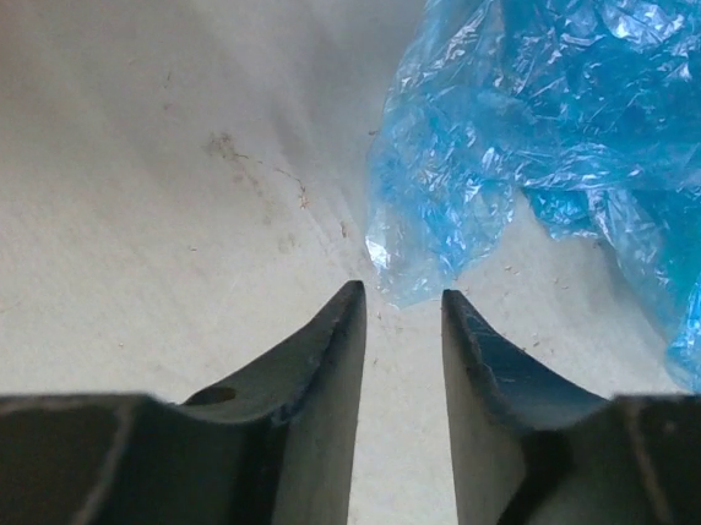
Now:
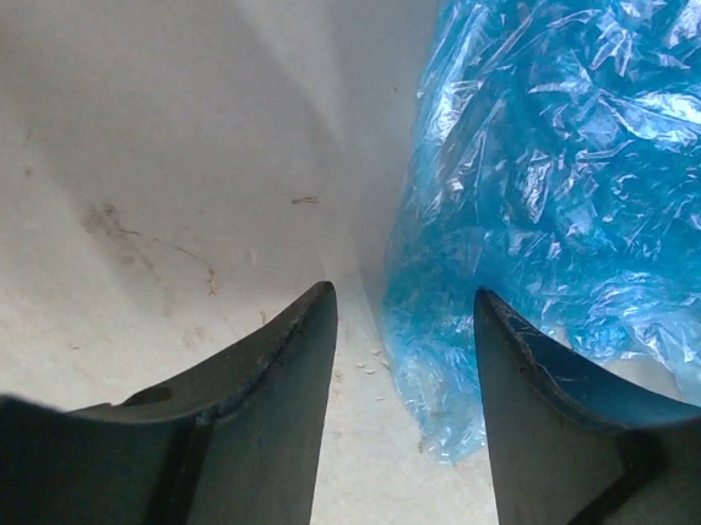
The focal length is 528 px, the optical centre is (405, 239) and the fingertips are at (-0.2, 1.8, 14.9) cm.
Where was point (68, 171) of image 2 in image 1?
[195, 106]
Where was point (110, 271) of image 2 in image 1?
[224, 187]
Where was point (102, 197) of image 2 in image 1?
[220, 127]
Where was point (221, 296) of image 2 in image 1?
[309, 209]
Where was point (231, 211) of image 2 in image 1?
[319, 139]
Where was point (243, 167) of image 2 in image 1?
[330, 103]
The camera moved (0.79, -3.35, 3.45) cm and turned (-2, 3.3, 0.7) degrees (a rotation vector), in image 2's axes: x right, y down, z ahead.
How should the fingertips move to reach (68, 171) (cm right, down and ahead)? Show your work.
In image 1: (195, 106)
Lens distortion: small
Corrected for the turn = (195, 106) rotated by (2, -3.3, -0.7) degrees = (155, 85)
Parallax in x = 155 - 68 = 87 px
Pixels from centre = 155 - 405 = -250 px
Depth = (focal length × move right - pixels from centre × move ahead) / parallax = (528 × 0.79 - (-250) × 3.45) / 87 = (417.12 - (-862.5)) / 87 = 1279.62 / 87 = 14.7 cm
Right of the camera = (x - centre x) × depth / focal length = (68 - 405) × 14.7 / 528 = -9.4 cm
Down from the camera = (y - centre y) × depth / focal length = (171 - 239) × 14.7 / 528 = -1.9 cm
Offset = (right, down, depth) - fingertips = (-9.4, -1.9, 14.7) - (-0.2, 1.8, 14.9) = (-9.2, -3.7, -0.2) cm
Is that point where the fingertips would close? no
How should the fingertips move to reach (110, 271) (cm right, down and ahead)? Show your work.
In image 1: (224, 187)
Lens distortion: small
Corrected for the turn = (224, 187) rotated by (2, -3.3, -0.7) degrees = (188, 169)
Parallax in y = 169 - 271 = -102 px
Pixels from centre = 169 - 239 = -70 px
Depth = (focal length × move down - pixels from centre × move ahead) / parallax = (528 × (-3.35) - (-70) × 3.45) / (-102) = (-1768.8 - (-241.5)) / (-102) = -1527.3 / (-102) = 15.0 cm
Right of the camera = (x - centre x) × depth / focal length = (110 - 405) × 15.0 / 528 = -8.4 cm
Down from the camera = (y - centre y) × depth / focal length = (271 - 239) × 15.0 / 528 = 0.9 cm
Offset = (right, down, depth) - fingertips = (-8.4, 0.9, 15.0) - (-0.2, 1.8, 14.9) = (-8.2, -0.9, 0.1) cm
Is that point where the fingertips would close? no
